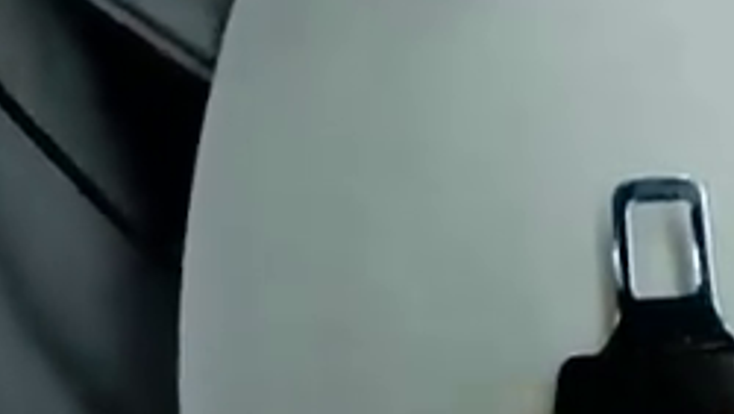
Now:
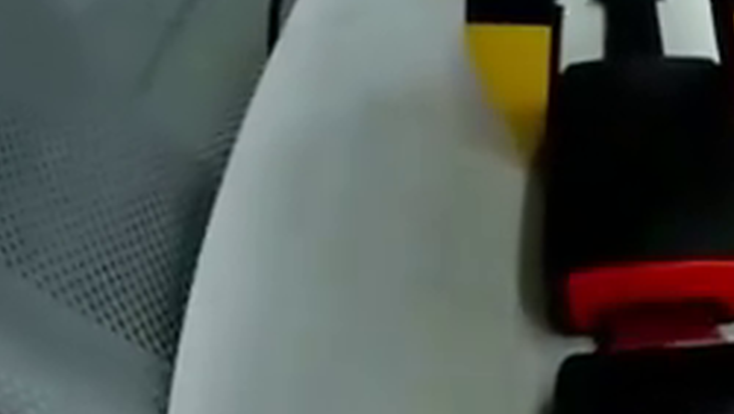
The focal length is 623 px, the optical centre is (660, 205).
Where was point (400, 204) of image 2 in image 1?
out of view
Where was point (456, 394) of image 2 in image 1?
out of view
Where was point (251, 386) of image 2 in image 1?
out of view
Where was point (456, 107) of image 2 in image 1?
out of view
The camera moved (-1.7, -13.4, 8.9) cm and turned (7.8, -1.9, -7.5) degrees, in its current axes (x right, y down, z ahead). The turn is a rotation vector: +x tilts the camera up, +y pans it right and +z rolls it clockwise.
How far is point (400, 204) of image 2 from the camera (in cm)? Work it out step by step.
Match in image 1: out of view, so can't triangulate
Depth by eye ≈ 17.0 cm
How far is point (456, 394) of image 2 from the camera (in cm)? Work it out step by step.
Match in image 1: out of view, so can't triangulate
Depth by eye ≈ 14.0 cm
